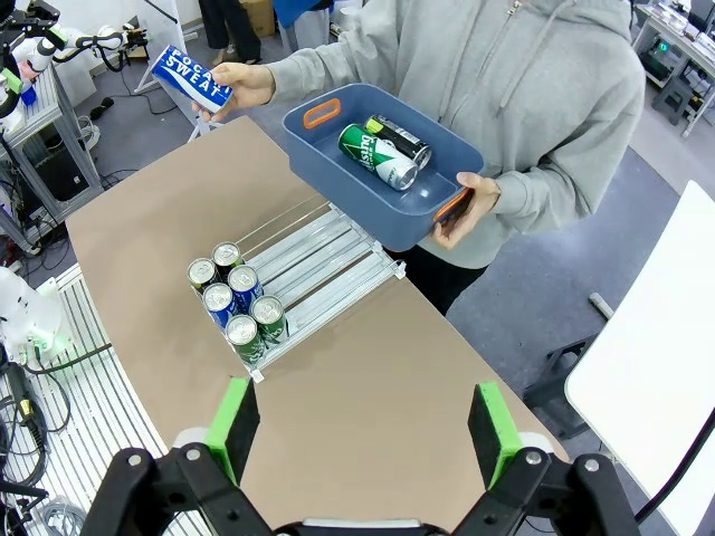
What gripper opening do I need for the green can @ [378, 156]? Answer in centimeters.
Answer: around 5.7 cm
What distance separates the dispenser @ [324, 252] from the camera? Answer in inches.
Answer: around 33.9 in
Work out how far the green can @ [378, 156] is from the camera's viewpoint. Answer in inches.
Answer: around 23.6 in
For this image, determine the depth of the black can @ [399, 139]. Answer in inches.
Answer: around 24.1 in
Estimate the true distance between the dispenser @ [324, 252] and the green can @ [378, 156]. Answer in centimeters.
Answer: around 31.0 cm
